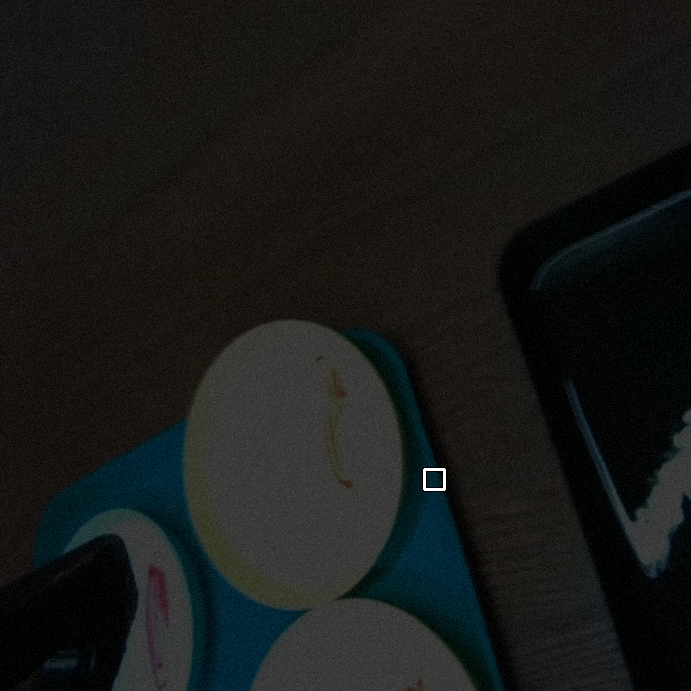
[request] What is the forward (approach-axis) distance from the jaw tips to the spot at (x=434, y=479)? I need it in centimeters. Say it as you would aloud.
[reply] Twenty-three centimetres
